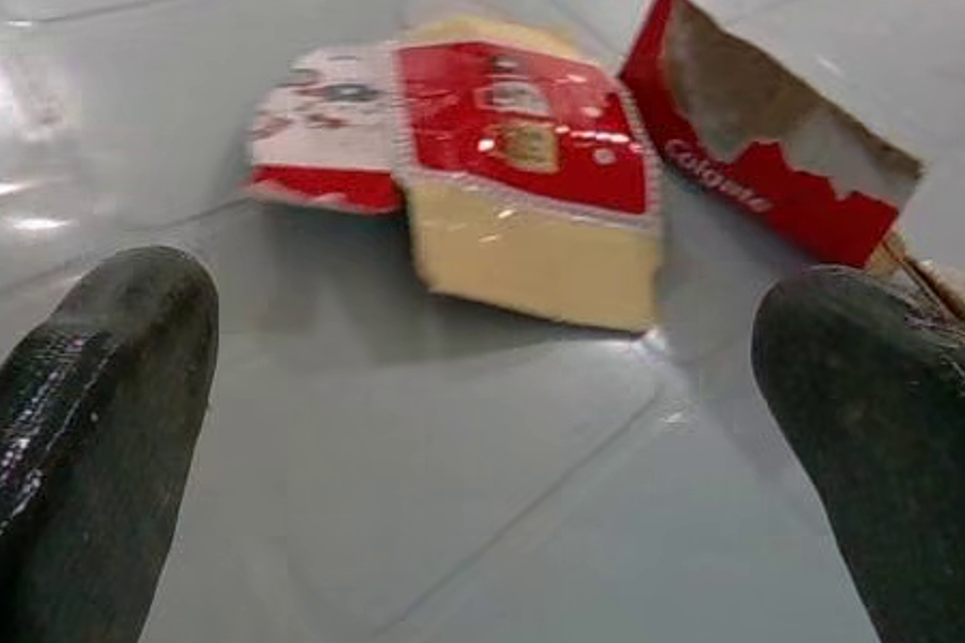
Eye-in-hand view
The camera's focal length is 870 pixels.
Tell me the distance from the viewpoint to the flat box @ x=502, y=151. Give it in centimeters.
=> 23.9 cm
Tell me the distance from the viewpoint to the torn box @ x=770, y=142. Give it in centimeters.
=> 25.4 cm
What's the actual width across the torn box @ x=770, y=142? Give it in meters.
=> 0.042 m
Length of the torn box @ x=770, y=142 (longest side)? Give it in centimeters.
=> 10.0 cm
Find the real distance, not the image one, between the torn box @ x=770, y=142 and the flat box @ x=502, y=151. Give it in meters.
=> 0.081 m
